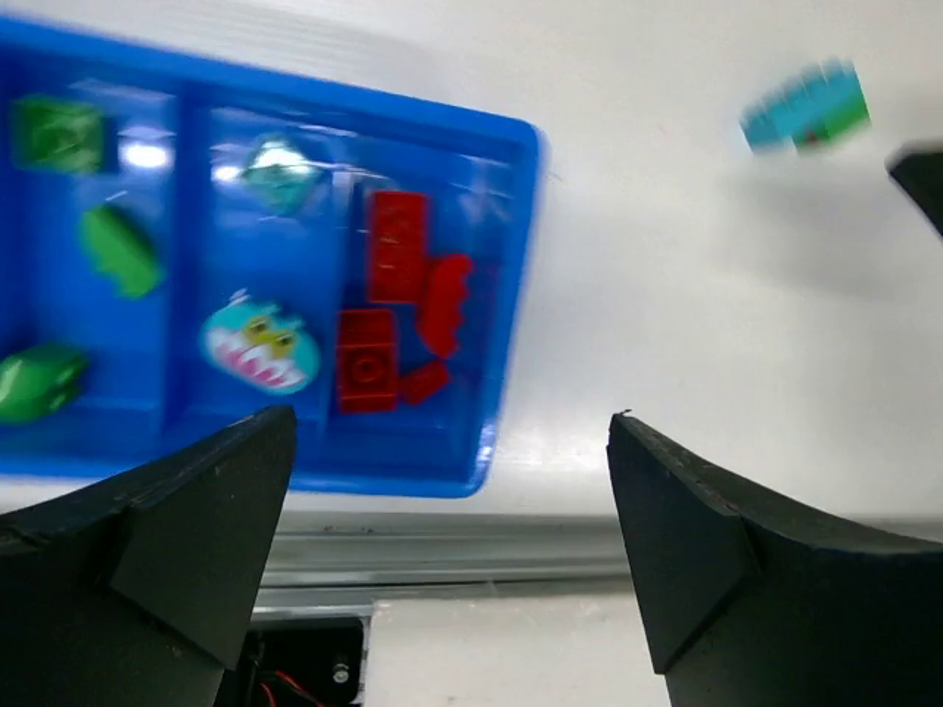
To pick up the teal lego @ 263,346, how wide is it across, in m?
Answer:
0.042 meters
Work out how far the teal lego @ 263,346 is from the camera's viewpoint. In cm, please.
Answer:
31.9 centimeters
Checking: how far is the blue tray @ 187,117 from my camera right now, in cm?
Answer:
29.5 centimeters
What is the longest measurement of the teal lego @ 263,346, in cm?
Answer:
6.4 centimeters
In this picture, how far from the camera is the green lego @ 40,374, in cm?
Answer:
29.2 centimeters
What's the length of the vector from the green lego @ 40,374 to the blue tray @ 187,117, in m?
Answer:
0.152 meters
